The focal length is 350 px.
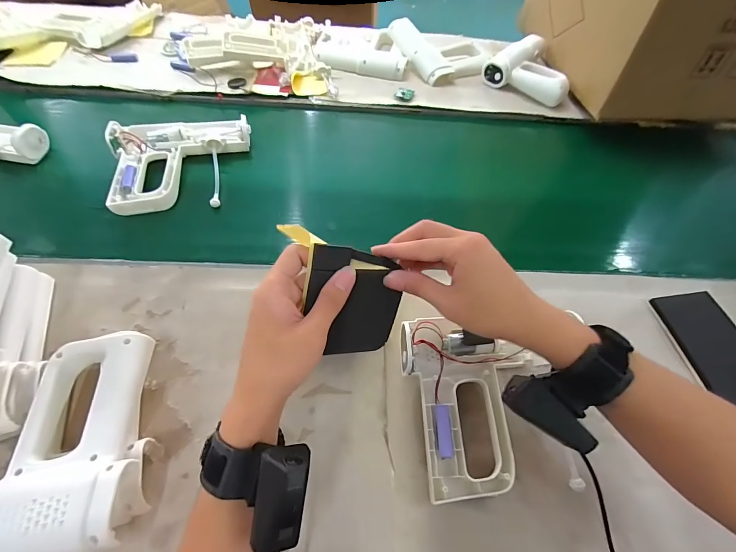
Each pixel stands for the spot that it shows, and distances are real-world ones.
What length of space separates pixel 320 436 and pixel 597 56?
0.83m

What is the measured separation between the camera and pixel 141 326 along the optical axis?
1.375 feet

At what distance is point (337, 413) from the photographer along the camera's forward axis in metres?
0.38

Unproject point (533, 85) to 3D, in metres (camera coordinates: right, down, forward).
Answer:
(0.350, -0.403, 0.733)

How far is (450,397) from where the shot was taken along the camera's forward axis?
37.1 centimetres

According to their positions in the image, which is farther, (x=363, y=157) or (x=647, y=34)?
(x=363, y=157)

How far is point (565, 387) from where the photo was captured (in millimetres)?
269

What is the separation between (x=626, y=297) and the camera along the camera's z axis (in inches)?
19.25

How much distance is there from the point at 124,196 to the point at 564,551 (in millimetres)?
690

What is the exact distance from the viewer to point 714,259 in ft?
3.73

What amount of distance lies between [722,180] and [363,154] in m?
1.14

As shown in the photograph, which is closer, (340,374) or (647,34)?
(340,374)

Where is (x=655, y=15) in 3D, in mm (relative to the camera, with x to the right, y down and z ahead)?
(450, -409, 541)

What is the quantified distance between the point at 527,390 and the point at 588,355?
5.3cm

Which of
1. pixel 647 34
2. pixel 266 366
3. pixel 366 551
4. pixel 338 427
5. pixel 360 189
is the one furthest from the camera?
pixel 360 189

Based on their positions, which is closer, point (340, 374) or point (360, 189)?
point (340, 374)

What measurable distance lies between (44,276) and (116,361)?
17.7cm

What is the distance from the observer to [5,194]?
55.8cm

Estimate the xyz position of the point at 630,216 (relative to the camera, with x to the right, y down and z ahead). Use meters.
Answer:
(1.064, -0.243, 1.408)

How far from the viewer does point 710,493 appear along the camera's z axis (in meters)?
0.25

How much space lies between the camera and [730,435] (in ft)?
0.81

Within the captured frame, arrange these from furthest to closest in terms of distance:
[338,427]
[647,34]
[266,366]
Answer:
1. [647,34]
2. [338,427]
3. [266,366]

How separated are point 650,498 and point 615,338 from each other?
22.3cm
